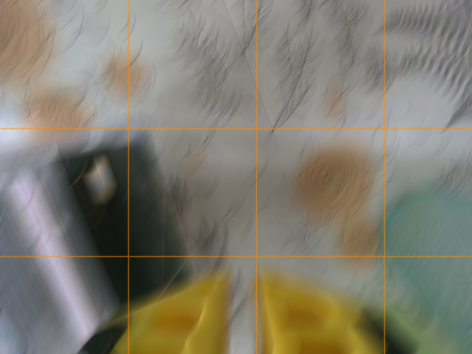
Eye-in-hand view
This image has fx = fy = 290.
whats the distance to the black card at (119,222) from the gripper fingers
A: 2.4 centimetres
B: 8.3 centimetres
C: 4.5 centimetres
C
